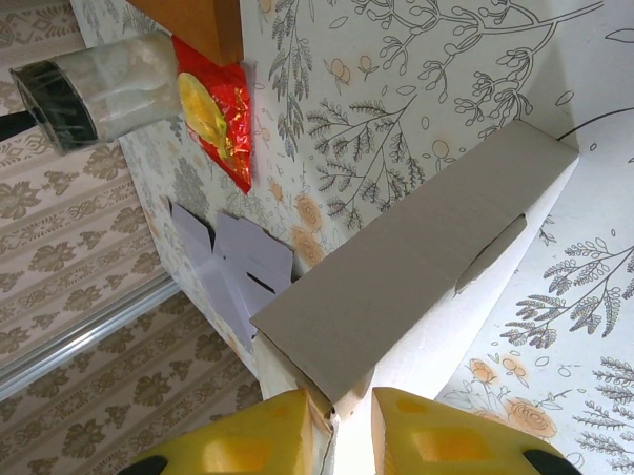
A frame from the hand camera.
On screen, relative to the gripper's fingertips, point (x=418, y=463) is lower.
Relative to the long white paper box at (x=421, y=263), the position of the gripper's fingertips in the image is lower.
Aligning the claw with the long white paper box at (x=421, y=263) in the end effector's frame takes 0.8 in to the right and 0.9 in up.
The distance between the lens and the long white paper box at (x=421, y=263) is 4.3 in.
